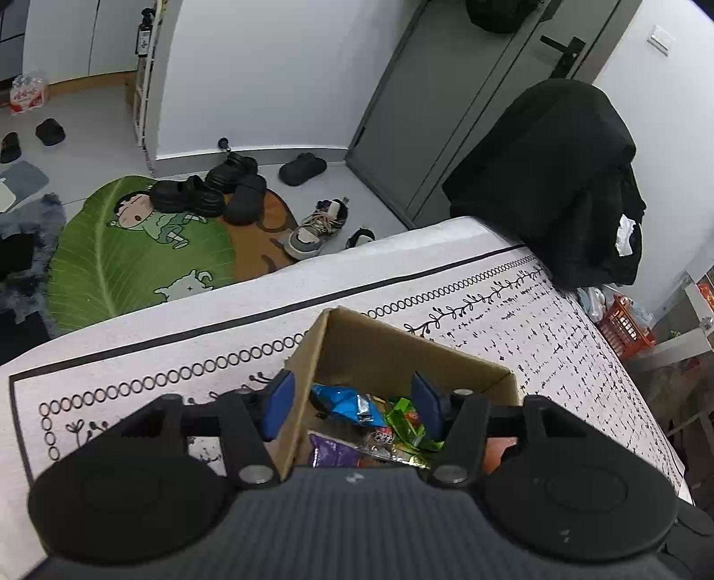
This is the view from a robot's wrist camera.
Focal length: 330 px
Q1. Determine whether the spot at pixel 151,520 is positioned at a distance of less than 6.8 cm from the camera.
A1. Yes

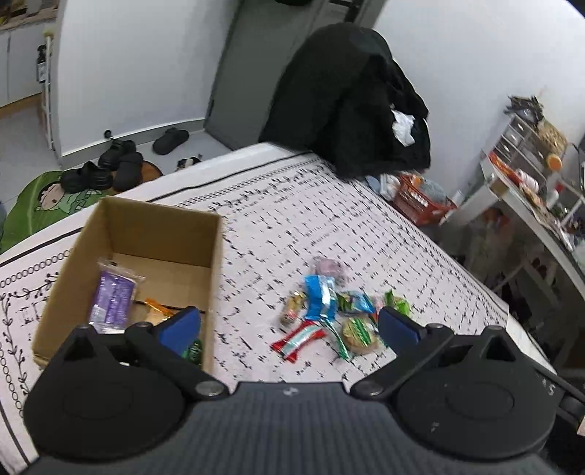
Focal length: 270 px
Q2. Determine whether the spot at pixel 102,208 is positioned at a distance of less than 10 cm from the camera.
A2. No

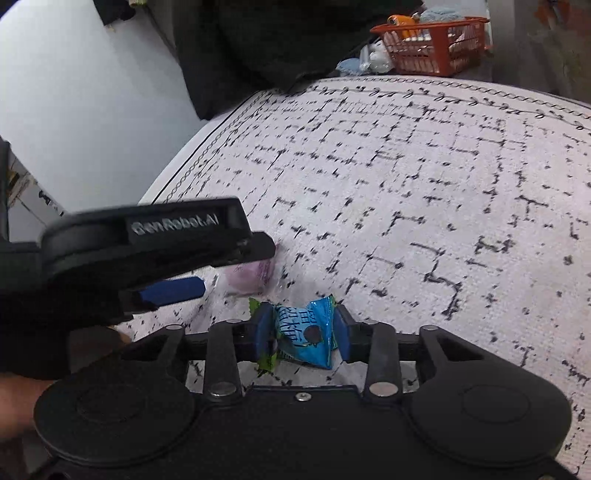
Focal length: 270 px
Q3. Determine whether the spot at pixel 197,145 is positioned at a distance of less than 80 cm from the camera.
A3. Yes

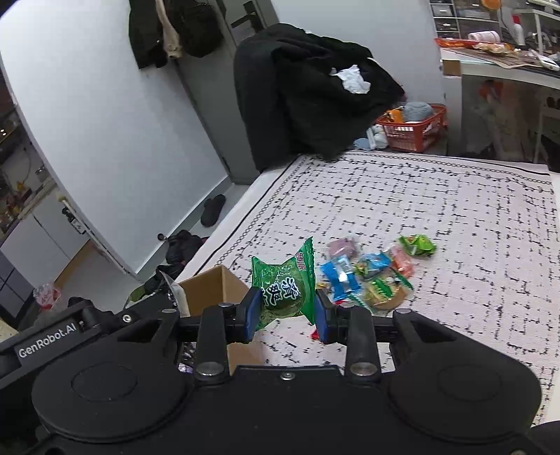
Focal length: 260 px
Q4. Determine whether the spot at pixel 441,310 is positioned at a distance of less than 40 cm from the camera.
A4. Yes

